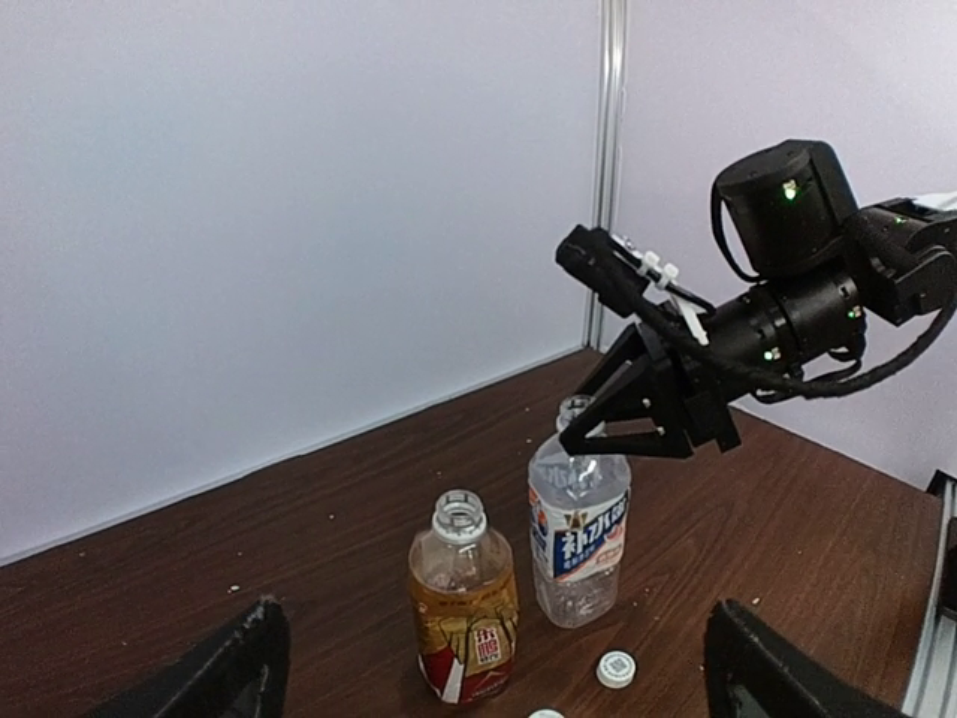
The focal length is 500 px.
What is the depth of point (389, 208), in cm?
62.8
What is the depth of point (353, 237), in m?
0.606
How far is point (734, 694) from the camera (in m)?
0.074
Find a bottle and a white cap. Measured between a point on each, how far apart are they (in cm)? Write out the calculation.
Bottle: pixel (579, 494), depth ~ 31.3 cm
White cap: pixel (616, 672), depth ~ 34.1 cm
Difference in the image plane ~ 16.4 cm
Depth difference = 34.1 - 31.3 = 2.8 cm
Straight-line distance = sqrt(difference in the image plane**2 + depth difference**2) = sqrt(16.4**2 + 2.8**2) = 16.6 cm
